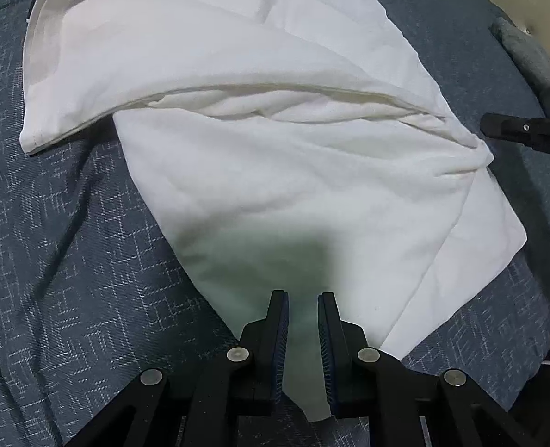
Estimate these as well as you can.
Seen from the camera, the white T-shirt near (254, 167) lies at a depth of 13.7 cm.
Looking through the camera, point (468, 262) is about 17.0 cm away.
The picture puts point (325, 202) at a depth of 14.5 cm.
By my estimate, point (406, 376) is 6.3 cm from the camera.
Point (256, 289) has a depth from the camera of 13.5 cm.
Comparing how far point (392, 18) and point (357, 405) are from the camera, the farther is point (392, 18).
